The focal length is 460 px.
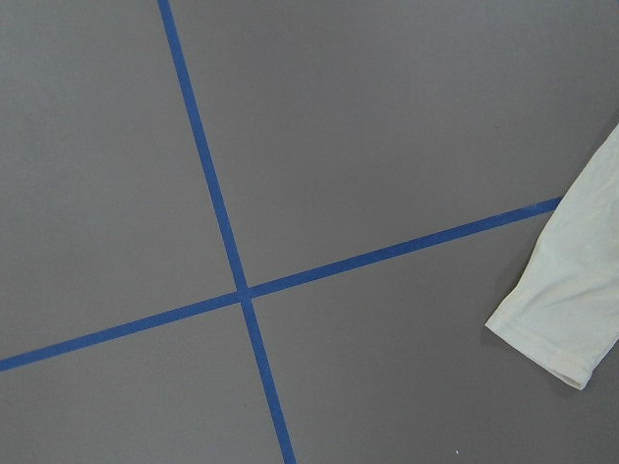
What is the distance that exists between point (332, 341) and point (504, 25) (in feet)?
1.05

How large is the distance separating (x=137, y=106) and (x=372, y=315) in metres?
0.28

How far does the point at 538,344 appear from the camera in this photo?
0.39 metres

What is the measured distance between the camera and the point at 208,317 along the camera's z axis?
0.40 m

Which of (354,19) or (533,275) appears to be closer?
(533,275)

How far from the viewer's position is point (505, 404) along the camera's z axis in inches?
15.32

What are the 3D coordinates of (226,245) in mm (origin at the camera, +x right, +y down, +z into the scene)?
(-74, 12, 407)

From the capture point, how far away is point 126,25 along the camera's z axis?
42.3 cm

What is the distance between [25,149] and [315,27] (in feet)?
0.95

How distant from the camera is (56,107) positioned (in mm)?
421

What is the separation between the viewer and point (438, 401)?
39.1 cm

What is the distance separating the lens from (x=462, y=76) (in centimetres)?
40.9

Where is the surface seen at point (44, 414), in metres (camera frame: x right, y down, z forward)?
(-0.235, 0.162, 0.402)

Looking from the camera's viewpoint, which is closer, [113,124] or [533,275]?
[533,275]

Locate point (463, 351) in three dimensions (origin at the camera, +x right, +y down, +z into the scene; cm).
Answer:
(13.3, 10.3, 39.3)

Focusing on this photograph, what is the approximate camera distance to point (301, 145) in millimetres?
410

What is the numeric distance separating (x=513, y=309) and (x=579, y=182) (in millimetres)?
125

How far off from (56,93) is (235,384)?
0.31 metres

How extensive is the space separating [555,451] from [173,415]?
330 millimetres

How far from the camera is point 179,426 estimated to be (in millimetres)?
397
